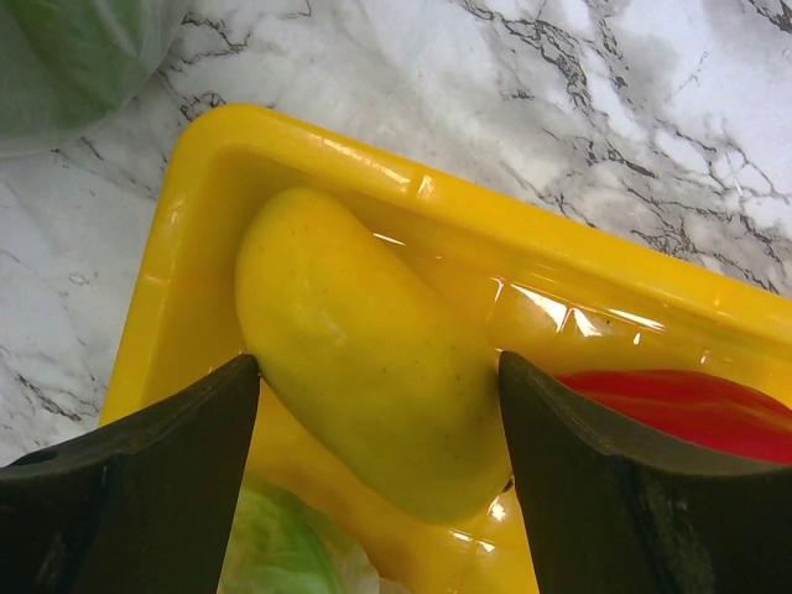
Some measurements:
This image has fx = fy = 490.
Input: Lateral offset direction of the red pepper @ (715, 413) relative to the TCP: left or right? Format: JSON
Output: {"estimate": "right"}
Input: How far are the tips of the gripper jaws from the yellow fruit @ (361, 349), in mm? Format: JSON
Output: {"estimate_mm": 22}
